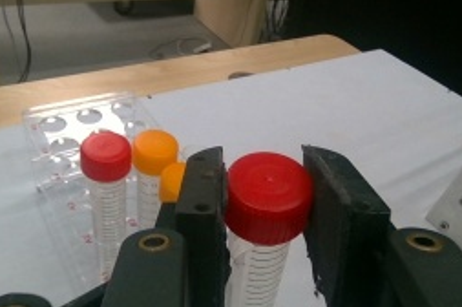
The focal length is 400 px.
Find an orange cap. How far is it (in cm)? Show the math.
Location: (156, 147)
Edge pixels: (155, 130), (155, 174)
Size in pixels = 174 - 130 = 44 px
True size ≈ 2.0 cm
Distance from the camera = focal length * true size / size in pixels = 400 * 2.0 / 44 = 18.2 cm
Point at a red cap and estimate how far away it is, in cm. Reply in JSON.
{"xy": [269, 181], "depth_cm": 10.3}
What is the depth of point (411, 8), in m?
1.11
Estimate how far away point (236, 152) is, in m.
0.38
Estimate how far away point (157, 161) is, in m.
0.17
